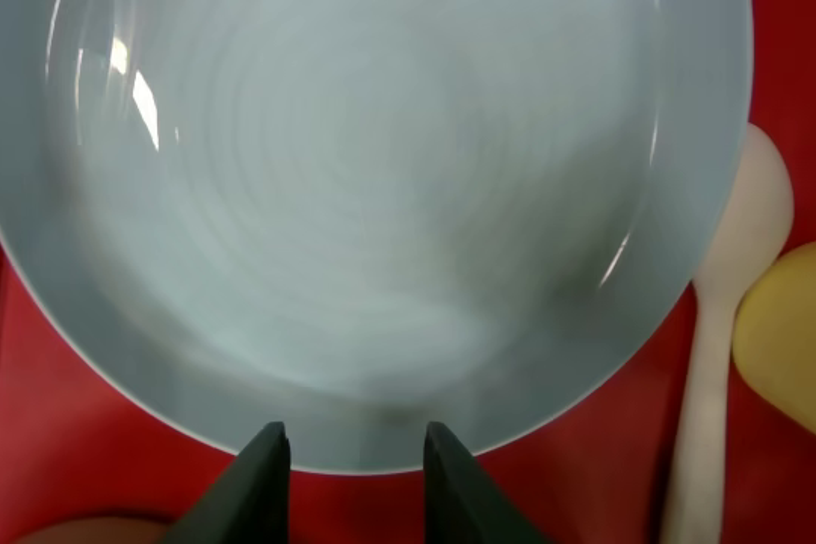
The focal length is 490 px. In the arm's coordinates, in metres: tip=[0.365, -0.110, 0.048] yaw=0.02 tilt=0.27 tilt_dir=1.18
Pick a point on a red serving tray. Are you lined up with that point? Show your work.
Red serving tray: at (24, 448)
Going straight down, the gripper lands at: (337, 350)
Offset right in the picture ~ -0.095 m
Offset up in the picture ~ -0.030 m
Picture right, in the arm's axes = (cos(yaw), sin(yaw)) = (cos(0.02), sin(0.02)) = (1.000, 0.020)
Picture up, in the arm's axes = (-sin(yaw), cos(yaw)) = (-0.020, 1.000)
Move = offset right * picture right + offset up * picture up = -0.095 * (1.000, 0.020) + (-0.030) * (-0.020, 1.000) = (-0.094, -0.032) m
Target = tip + move = (0.365, -0.110) + (-0.094, -0.032) = (0.271, -0.142) m
Length of the move = sqrt((-0.094)**2 + (-0.032)**2) = 0.099 m
Lined up (within 0.02 m)? 0.099 >= 0.02, so no
